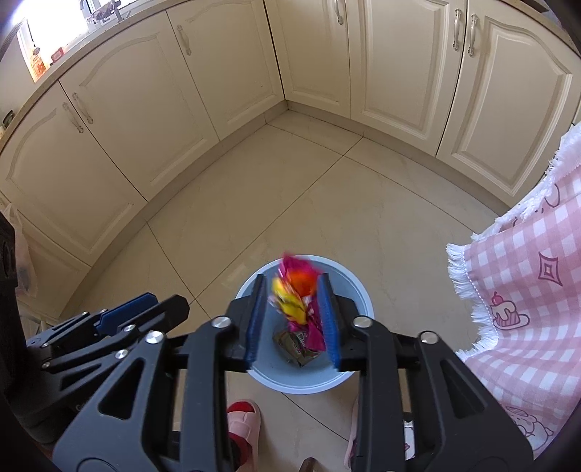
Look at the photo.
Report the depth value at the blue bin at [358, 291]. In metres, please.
0.360
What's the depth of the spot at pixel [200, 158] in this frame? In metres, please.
0.940
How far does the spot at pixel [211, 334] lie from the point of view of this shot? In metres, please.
0.069
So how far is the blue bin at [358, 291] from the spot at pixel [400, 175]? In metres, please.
0.629
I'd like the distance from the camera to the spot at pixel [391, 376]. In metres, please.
0.050
